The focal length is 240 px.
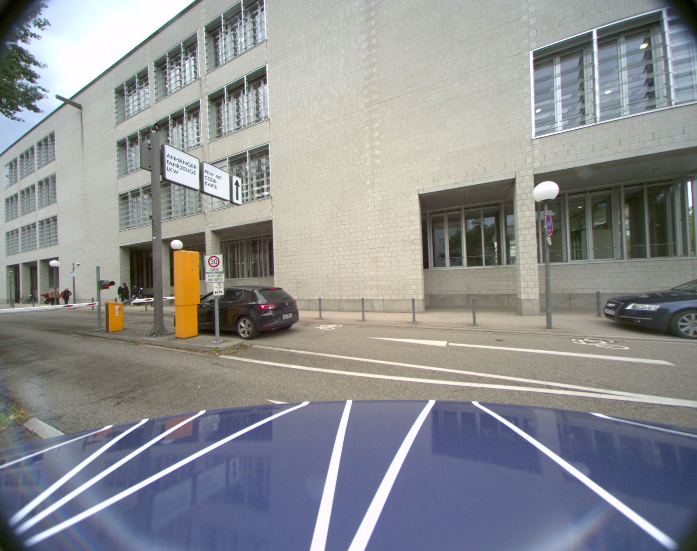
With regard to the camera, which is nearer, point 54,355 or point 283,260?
point 54,355

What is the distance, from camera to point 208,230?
15.0m

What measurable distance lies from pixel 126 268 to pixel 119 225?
3.48 meters

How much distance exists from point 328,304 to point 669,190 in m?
13.7

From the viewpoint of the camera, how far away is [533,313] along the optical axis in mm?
8167

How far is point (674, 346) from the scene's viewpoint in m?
5.55

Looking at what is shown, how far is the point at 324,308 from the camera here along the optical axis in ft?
38.0

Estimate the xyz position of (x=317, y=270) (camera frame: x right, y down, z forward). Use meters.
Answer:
(-1.55, -0.39, 11.73)

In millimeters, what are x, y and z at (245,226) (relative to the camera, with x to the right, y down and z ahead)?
(-5854, -2882, 13703)

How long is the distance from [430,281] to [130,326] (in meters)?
13.3

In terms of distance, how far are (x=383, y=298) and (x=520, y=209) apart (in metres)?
5.77

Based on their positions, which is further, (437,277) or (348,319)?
(437,277)

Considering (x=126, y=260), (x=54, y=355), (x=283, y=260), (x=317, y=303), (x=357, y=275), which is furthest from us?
(x=126, y=260)

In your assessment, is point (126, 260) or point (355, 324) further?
point (126, 260)

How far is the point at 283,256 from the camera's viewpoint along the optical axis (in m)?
12.6

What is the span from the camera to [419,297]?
9.74 metres

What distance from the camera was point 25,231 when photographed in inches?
1128

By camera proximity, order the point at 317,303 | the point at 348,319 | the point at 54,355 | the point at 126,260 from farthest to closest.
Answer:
the point at 126,260 → the point at 317,303 → the point at 348,319 → the point at 54,355

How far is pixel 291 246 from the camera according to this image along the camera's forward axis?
12.3 m

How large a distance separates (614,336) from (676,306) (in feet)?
4.39

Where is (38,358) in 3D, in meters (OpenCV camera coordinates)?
(-7.44, 1.91, 5.85)

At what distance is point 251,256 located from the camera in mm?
17617

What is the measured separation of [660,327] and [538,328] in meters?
2.51
